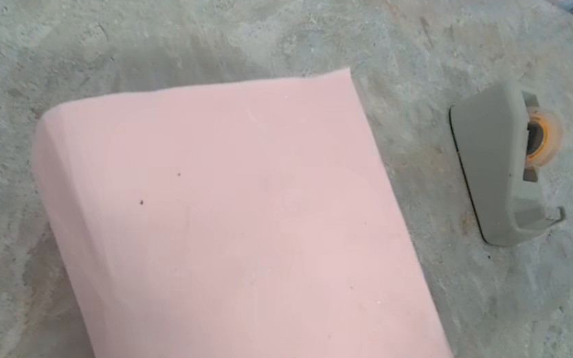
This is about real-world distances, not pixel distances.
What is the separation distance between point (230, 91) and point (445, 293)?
23.5cm

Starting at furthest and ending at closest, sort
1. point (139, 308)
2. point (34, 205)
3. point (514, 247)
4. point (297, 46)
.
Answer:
point (514, 247)
point (297, 46)
point (34, 205)
point (139, 308)

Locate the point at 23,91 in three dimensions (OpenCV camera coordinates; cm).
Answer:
(-13.0, -4.1, 21.7)

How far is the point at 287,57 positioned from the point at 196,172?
187mm

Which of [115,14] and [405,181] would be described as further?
[405,181]

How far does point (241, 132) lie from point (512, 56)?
17.96 inches

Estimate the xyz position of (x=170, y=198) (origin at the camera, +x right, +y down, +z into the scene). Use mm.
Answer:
(-43, 7, 166)

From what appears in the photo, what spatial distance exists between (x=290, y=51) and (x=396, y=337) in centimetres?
21.4

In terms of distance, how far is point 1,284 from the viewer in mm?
177

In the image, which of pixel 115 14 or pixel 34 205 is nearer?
pixel 34 205

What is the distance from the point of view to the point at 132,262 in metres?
0.148

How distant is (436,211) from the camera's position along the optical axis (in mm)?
387

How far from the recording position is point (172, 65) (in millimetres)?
281

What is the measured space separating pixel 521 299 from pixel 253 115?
12.45 inches

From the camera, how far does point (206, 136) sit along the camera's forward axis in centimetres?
19.0

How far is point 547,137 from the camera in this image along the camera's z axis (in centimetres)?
40.6

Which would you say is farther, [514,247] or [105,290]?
[514,247]

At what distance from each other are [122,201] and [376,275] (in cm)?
11.4

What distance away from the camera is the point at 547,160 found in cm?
40.9

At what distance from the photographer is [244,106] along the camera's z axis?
0.689 ft

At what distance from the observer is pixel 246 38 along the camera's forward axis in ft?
1.077

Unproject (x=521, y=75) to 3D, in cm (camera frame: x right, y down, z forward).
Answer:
(24.1, -9.6, 56.8)

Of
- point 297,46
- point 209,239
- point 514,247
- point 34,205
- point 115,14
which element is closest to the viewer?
point 209,239
